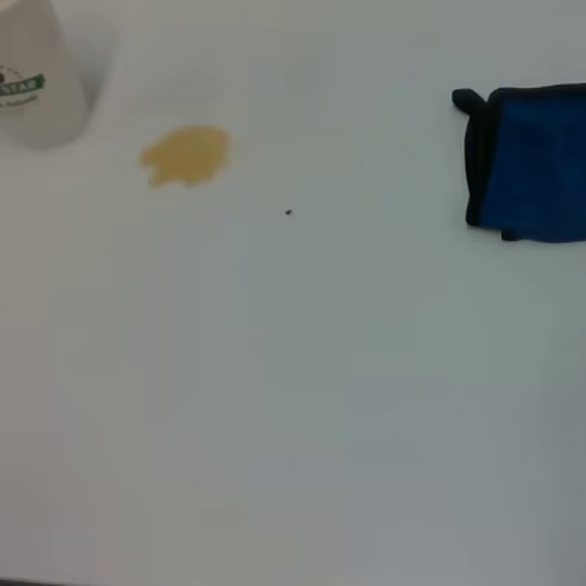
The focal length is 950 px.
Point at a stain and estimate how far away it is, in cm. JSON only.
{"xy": [188, 157], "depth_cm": 62.2}
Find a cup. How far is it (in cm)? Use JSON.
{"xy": [2, 41], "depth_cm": 54.4}
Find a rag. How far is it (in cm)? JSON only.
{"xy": [563, 160], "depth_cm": 58.7}
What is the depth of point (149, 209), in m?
0.60
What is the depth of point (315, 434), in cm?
52.3
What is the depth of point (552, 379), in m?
0.53
